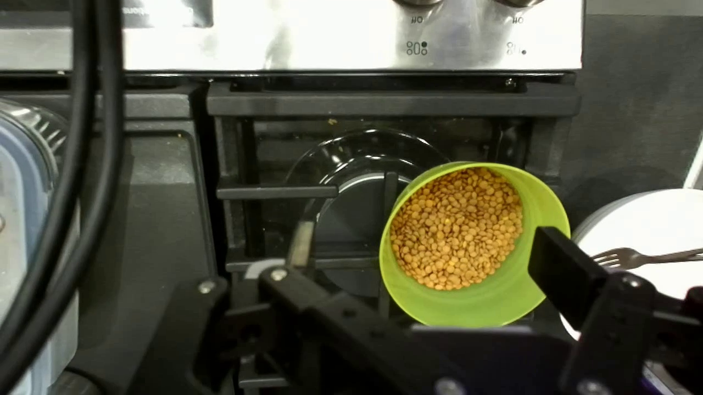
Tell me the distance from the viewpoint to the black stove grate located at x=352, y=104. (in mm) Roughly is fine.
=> 262 mm.
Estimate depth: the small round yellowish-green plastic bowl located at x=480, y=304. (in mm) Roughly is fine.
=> 285 mm.
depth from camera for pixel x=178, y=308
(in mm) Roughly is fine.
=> 97 mm.
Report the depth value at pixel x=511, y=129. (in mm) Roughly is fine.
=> 321 mm.
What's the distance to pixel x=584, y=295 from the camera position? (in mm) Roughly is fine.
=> 127 mm.
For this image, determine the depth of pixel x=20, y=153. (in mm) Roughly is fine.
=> 192 mm.
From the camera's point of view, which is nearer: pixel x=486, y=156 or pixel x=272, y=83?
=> Pixel x=272, y=83.
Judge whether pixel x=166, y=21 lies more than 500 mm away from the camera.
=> No.
